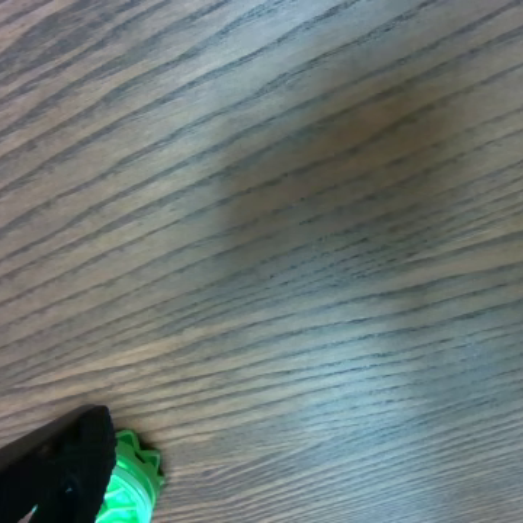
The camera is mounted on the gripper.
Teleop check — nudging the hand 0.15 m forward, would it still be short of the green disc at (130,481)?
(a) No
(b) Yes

(a)

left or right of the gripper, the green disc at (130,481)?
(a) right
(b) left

(b)

